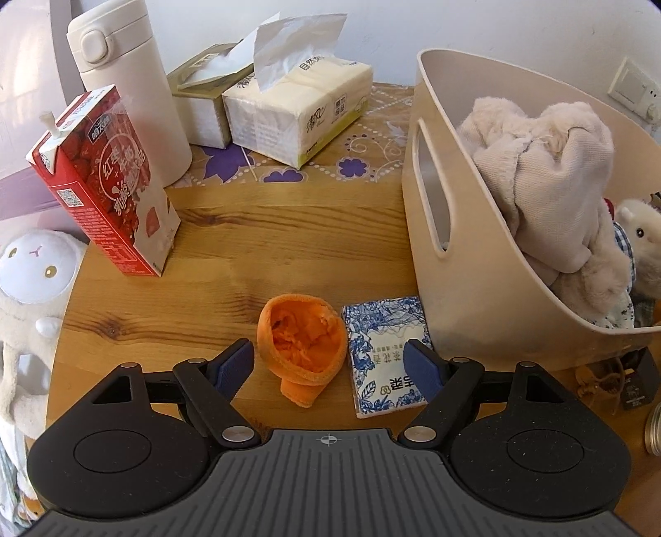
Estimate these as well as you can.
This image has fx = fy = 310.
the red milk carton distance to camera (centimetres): 13.0
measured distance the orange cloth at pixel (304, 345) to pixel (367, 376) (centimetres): 3.9
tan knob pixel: not in view
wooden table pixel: (248, 231)
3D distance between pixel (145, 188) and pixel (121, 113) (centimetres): 5.5
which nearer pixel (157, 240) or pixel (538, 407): pixel (538, 407)
